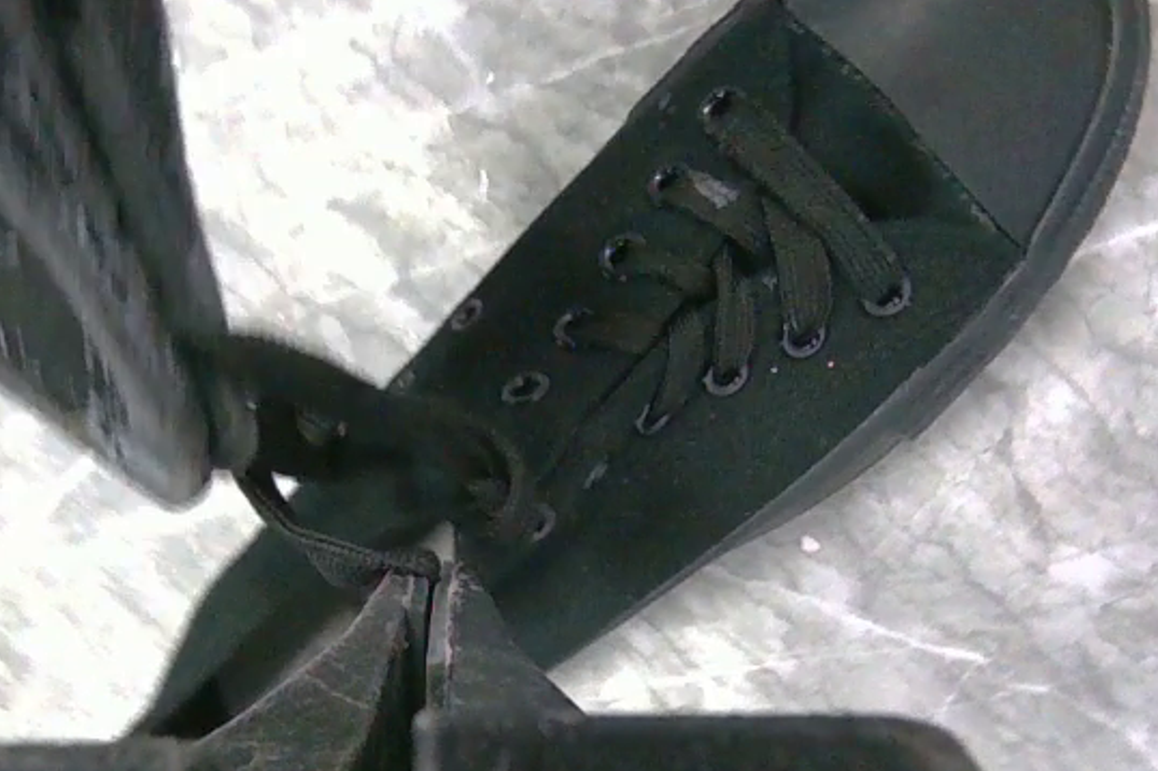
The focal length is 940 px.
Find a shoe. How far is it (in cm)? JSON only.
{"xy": [793, 257], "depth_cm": 16.9}
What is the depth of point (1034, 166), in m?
0.17
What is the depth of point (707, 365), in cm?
17.8
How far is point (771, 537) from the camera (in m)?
0.22
